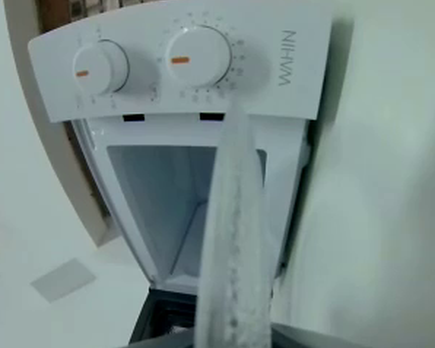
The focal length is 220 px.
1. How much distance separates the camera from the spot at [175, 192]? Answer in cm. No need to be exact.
45
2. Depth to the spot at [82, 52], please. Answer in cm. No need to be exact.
15
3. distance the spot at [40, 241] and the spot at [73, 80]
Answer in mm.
900
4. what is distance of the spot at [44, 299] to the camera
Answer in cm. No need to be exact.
70
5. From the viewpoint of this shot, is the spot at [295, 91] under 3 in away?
no
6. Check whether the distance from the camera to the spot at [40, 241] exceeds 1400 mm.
no
